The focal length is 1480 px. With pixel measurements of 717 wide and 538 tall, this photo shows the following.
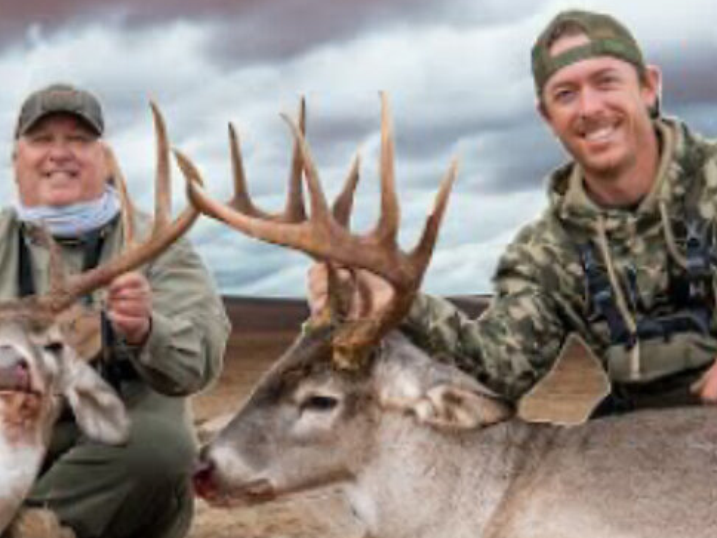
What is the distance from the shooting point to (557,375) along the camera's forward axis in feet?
88.2

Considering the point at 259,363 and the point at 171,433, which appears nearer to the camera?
the point at 171,433

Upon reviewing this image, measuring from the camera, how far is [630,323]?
6.74 m

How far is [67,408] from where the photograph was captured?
7381mm

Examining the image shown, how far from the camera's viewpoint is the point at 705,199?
6.70 meters

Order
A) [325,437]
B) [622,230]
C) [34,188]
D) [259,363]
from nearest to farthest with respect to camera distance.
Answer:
[325,437], [622,230], [34,188], [259,363]

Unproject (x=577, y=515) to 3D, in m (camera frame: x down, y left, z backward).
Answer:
(0.87, -0.77, -5.28)

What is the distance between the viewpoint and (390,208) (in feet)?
19.0

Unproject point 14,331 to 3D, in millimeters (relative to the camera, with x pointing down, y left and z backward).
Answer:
(280, 1550, -6650)

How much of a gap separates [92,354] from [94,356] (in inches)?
3.6

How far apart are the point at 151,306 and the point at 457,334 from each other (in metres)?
1.89

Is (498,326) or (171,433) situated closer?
(498,326)

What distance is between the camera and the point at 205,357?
7652mm

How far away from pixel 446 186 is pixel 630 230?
138cm

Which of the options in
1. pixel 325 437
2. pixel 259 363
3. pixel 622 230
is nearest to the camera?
pixel 325 437

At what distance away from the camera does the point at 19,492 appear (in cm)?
660

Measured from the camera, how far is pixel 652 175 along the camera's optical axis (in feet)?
22.4

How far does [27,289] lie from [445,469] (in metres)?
3.37

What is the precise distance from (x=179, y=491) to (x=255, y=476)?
2.47 meters

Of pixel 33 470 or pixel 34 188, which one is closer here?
pixel 33 470

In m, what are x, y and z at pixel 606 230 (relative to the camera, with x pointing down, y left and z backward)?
(-0.18, -1.13, -6.79)

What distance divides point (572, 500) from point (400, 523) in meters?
0.68

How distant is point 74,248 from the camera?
8.18m
